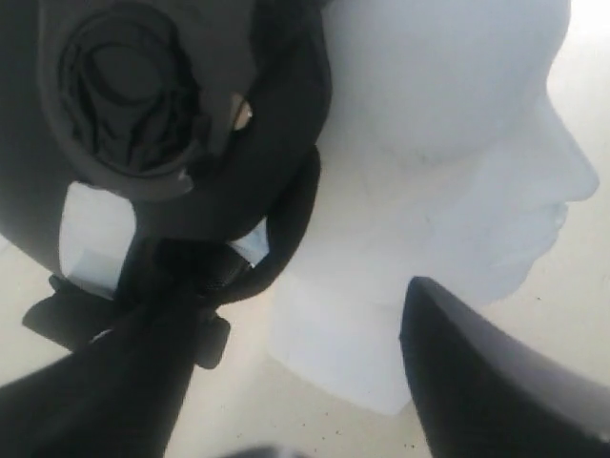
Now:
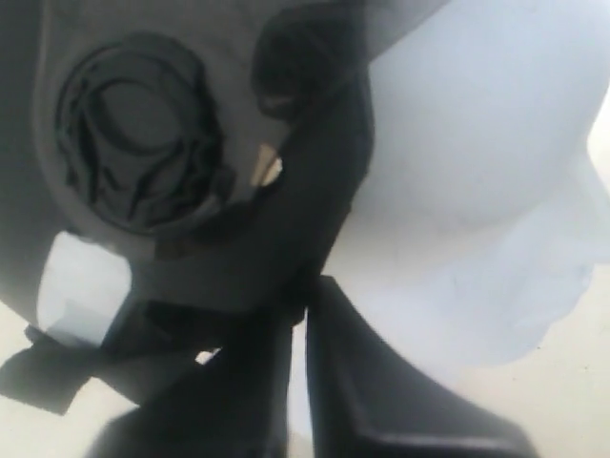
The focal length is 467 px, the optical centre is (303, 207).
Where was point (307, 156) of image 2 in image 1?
[272, 103]
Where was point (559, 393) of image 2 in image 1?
[556, 338]
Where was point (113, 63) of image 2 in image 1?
[104, 29]
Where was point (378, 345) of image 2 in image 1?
on the gripper
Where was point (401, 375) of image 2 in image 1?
on the gripper
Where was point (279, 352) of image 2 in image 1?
on the gripper
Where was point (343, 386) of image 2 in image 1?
on the gripper
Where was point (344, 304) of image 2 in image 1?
on the gripper
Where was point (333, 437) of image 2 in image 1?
on the gripper
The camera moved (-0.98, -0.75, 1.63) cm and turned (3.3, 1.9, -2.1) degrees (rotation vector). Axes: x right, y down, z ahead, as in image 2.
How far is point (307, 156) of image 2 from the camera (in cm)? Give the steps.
Same point in image 1: (272, 103)
Lens distortion: small
Without the rotation = (272, 103) rotated by (-3.3, -1.9, 2.1) degrees = (260, 129)
Shift in x = 260 - 307 = -47 px
Pixels from centre = 260 - 303 = -43 px
Depth = (focal length * move right - pixels from centre * move ahead) / shift = (467 * (-0.98) - (-43) * 1.63) / (-47) = (-457.66 - (-70.09)) / (-47) = -387.57 / (-47) = 8.2 cm
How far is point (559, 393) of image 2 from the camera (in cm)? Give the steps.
Same point in image 1: (556, 338)
Lens distortion: small
Without the rotation = (556, 338) rotated by (-3.3, -1.9, 2.1) degrees = (535, 374)
Shift in x = 535 - 559 = -24 px
Pixels from centre = 535 - 303 = 232 px
Depth = (focal length * move right - pixels from centre * move ahead) / shift = (467 * (-0.98) - 232 * 1.63) / (-24) = (-457.66 - 378.16) / (-24) = -835.82 / (-24) = 34.8 cm
